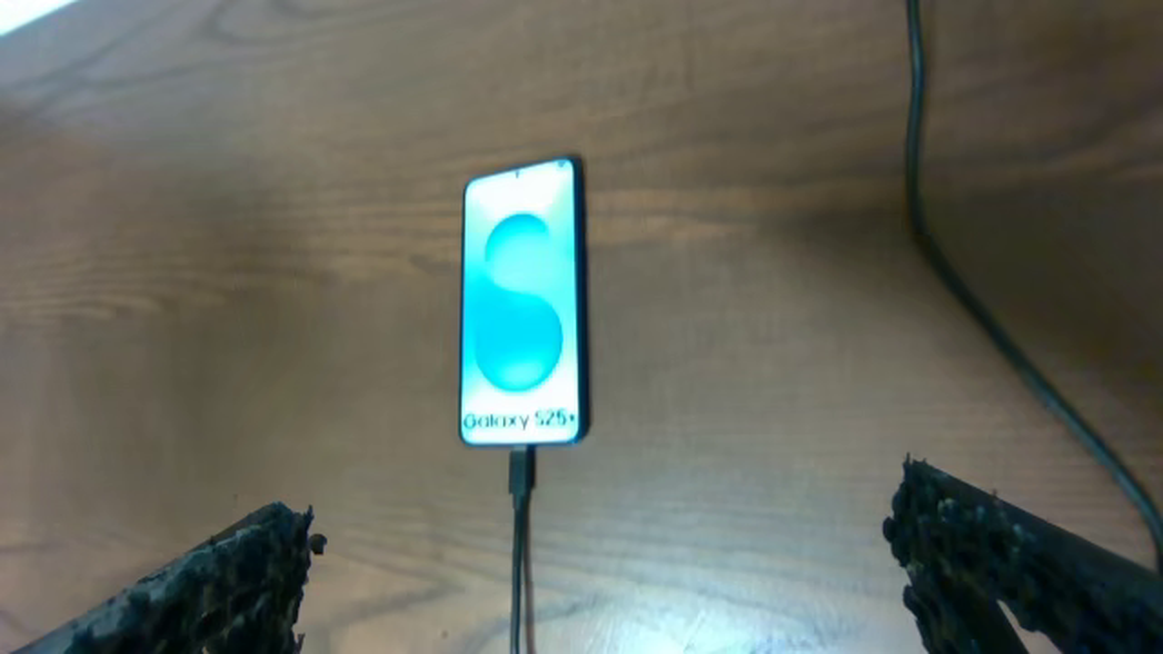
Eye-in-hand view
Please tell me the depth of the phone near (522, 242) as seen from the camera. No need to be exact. Approximately 33 cm.
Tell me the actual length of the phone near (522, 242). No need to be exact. Roughly 16 cm at its longest.
